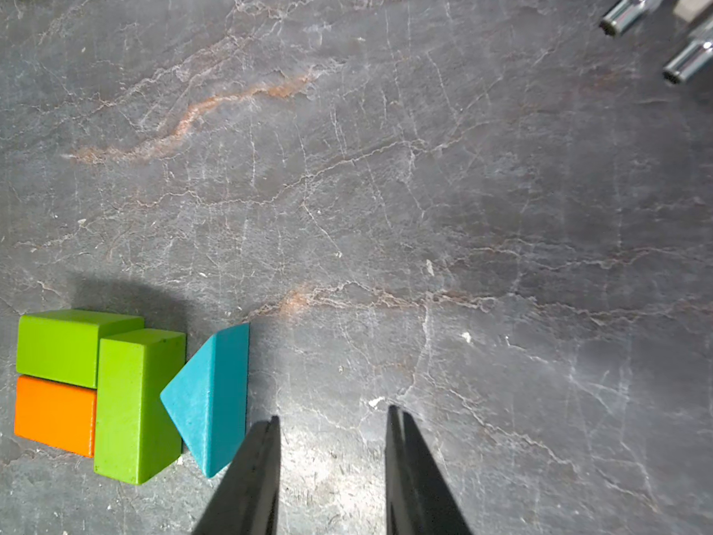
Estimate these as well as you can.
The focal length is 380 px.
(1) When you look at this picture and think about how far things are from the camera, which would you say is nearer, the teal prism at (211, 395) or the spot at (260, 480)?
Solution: the spot at (260, 480)
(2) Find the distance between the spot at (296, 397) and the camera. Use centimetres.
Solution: 19cm
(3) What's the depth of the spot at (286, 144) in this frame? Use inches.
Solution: 7in
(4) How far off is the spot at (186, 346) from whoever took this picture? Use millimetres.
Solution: 203mm
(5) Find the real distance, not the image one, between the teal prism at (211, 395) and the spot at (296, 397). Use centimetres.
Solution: 4cm
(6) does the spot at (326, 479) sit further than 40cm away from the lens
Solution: no
